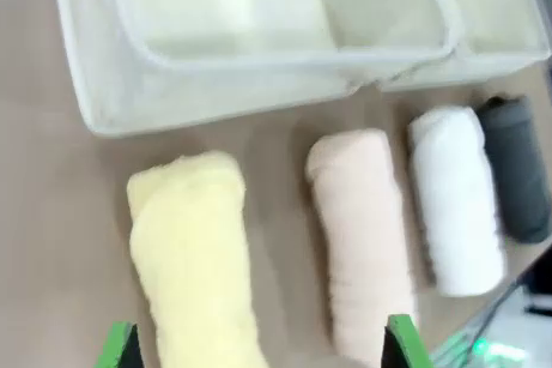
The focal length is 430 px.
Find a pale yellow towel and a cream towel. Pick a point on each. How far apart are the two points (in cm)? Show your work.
Pale yellow towel: pixel (188, 234), depth ≈ 27.2 cm
Cream towel: pixel (358, 201), depth ≈ 35.3 cm
Difference across the image ≈ 13.0 cm
Depth difference = 35.3 - 27.2 = 8.1 cm
Distance = √(difference across the image² + depth difference²) = √(13.0² + 8.1²) = 15.3 cm
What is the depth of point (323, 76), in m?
0.334
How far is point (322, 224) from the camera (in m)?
0.407
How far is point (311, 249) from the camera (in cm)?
39.9
